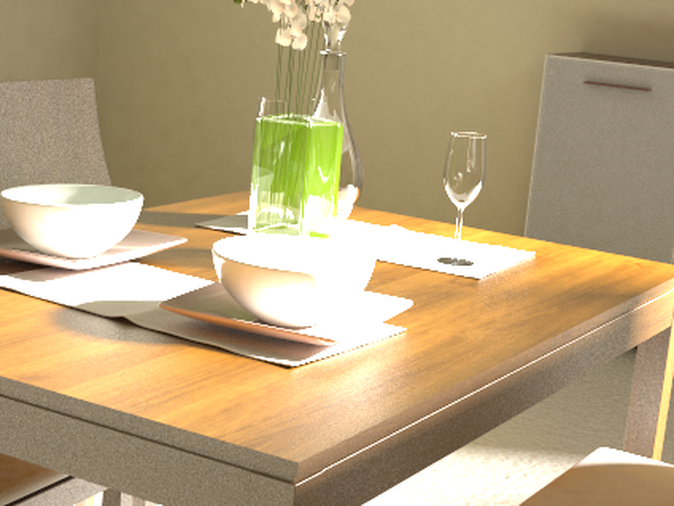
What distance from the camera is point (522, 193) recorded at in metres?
5.65

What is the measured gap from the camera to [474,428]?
1918 mm

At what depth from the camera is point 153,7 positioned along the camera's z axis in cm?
645

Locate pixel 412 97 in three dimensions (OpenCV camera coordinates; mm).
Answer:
(310, -635, 5844)

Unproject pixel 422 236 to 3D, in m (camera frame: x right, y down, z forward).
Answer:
(0.17, -0.03, 2.77)

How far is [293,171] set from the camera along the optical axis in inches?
92.6

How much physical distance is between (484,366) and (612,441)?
7.57 ft

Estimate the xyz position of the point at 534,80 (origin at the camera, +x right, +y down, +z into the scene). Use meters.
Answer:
(0.77, -0.67, 5.56)

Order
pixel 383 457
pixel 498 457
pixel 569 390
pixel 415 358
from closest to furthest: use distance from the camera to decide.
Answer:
pixel 383 457 → pixel 415 358 → pixel 498 457 → pixel 569 390

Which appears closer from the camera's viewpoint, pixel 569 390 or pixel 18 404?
pixel 18 404

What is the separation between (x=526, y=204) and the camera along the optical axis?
5645mm

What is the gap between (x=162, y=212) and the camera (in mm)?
2812

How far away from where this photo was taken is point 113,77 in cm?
662

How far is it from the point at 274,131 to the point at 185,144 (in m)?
4.16

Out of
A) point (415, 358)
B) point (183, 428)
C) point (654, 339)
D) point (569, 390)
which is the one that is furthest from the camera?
point (569, 390)

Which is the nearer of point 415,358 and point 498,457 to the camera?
point 415,358

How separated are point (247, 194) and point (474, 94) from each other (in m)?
2.76

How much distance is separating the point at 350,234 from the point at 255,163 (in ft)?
1.30

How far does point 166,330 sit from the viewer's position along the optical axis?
1.95 metres

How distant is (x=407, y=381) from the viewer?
1821 millimetres

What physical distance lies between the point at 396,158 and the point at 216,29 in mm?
1048

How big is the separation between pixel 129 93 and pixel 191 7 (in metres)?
0.53

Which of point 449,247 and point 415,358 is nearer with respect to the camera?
point 415,358
